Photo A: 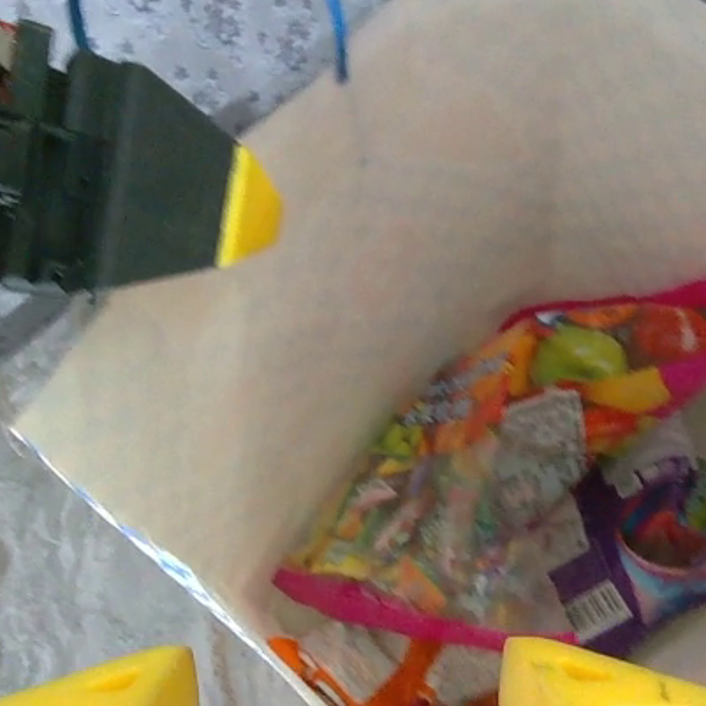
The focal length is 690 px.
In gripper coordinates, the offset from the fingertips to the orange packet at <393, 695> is 1.0 inches right, 8.2 inches down and 7.4 inches forward.
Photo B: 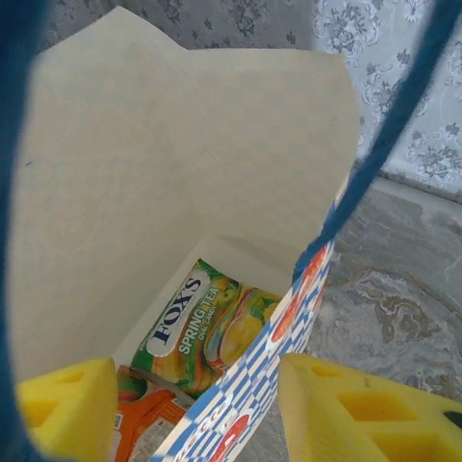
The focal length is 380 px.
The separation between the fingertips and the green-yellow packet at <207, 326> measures 10.8 inches.
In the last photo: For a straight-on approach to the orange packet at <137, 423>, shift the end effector 1.9 inches left and 8.1 inches down.
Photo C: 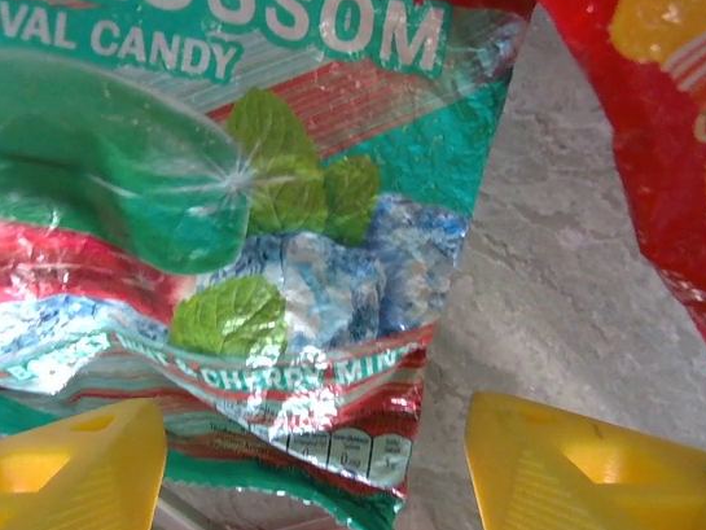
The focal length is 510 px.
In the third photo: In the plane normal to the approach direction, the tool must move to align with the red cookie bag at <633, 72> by 1.4 inches right and 2.5 inches up.
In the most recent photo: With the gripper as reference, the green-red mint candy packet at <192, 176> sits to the left.
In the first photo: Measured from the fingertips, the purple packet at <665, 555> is 10.7 inches away.
